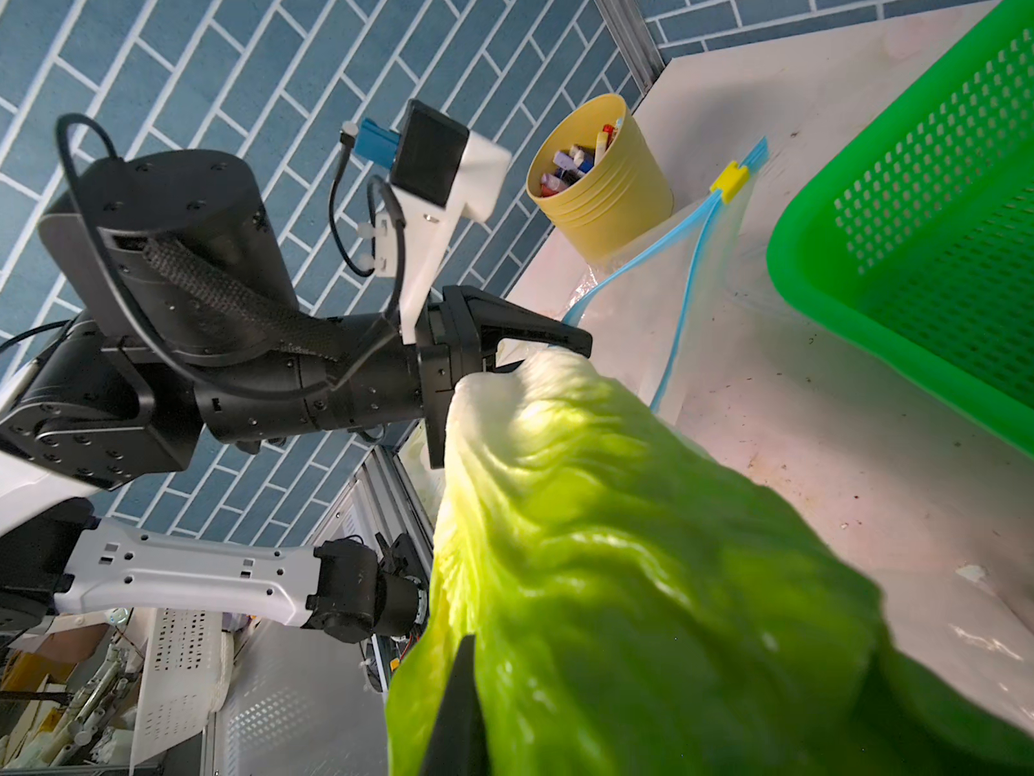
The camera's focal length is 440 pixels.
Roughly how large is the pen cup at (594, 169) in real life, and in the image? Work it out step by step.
Physical size ≈ 14.4 cm
Edges: (557, 126), (647, 229)
Size in the image = √((647 − 557)² + (229 − 126)²) = 137 px
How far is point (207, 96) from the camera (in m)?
0.488
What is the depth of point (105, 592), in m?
0.335
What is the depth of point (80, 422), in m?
0.194
